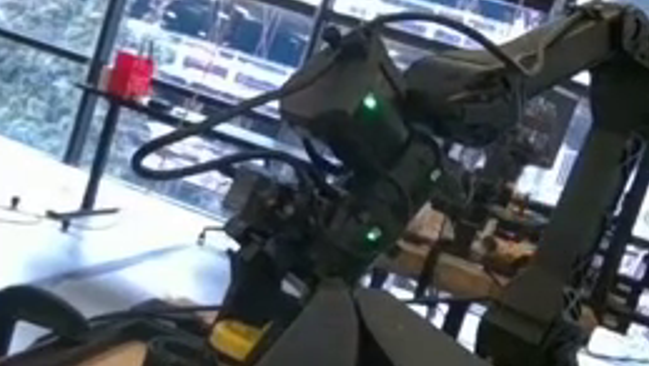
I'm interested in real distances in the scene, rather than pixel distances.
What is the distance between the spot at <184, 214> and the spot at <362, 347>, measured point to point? The distance from the spot at <184, 214> to the spot at <362, 347> is 504.5 centimeters.
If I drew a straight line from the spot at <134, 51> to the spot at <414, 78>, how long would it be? Taking depth into account, the spot at <134, 51> and the spot at <414, 78> are 459.7 centimeters apart.
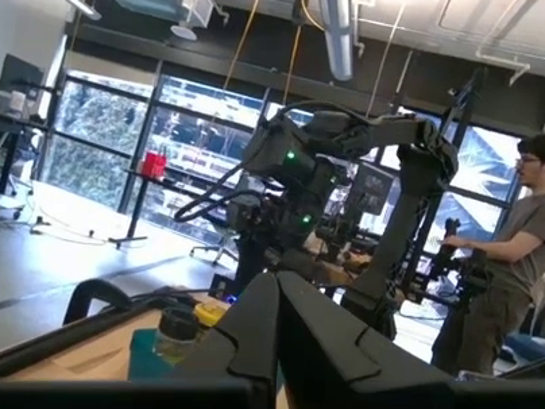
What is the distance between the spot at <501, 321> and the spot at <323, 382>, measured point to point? The distance from the spot at <501, 321> to the spot at <323, 382> is 242.2 centimeters.
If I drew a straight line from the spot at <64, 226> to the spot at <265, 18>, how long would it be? Taking depth into account, the spot at <64, 226> and the spot at <265, 18> are 313.3 centimeters apart.
